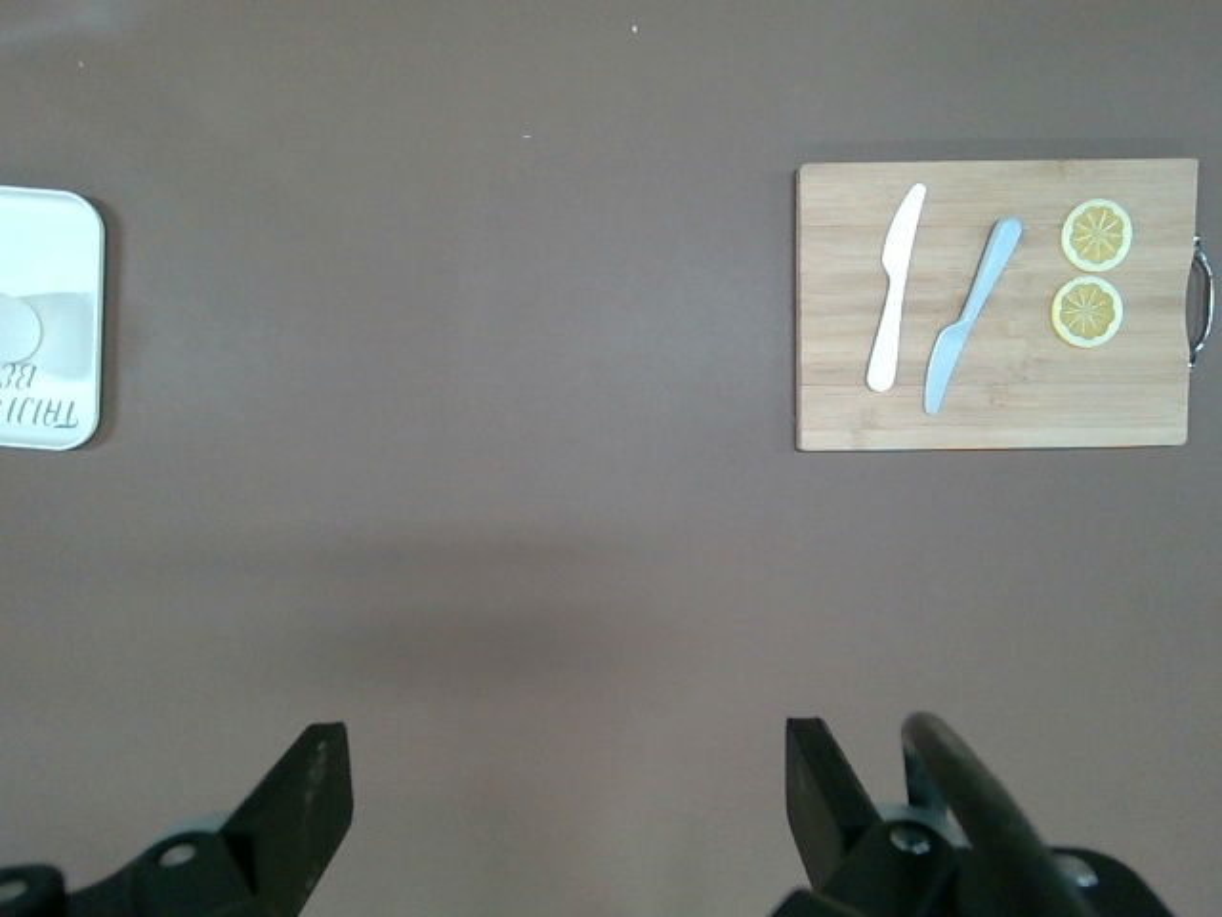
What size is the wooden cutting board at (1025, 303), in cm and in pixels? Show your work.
Physical size ≈ 32.7 cm
Endpoints: (798, 306), (1183, 302)
Apparent size = √((1183 - 798)² + (306 - 302)²) = 385 px
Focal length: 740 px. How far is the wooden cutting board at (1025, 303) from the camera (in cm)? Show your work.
Distance from the camera = focal length × physical size / apparent size = 740 × 32.7 / 385 = 62.9 cm
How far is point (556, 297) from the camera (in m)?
0.631
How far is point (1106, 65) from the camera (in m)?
0.614
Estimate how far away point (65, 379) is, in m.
0.638
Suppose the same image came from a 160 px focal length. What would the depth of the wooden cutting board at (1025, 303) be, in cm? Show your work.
Distance from the camera = focal length × physical size / apparent size = 160 × 32.7 / 385 = 13.6 cm
